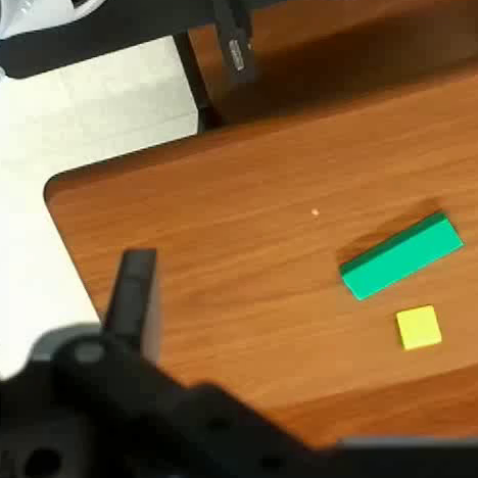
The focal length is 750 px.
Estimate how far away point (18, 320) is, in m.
1.54
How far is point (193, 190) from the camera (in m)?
0.55
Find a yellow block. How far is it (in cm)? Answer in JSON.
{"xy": [417, 320], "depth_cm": 59.9}
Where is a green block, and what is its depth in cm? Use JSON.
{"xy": [426, 241], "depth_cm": 55.7}
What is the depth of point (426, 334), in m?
0.60
